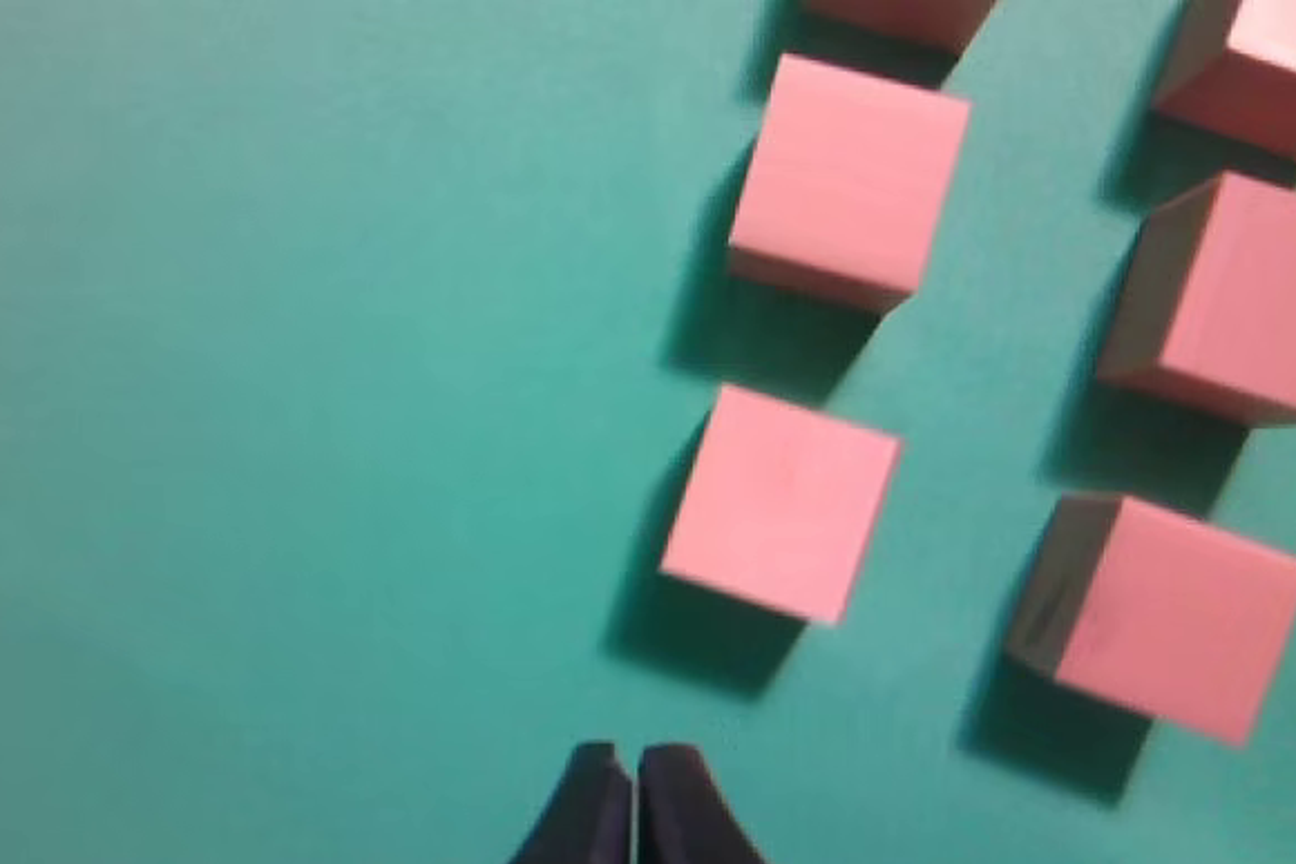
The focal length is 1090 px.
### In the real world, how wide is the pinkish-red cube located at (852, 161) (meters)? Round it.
Roughly 0.03 meters.

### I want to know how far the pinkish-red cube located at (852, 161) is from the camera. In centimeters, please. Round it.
The depth is 17 centimeters.

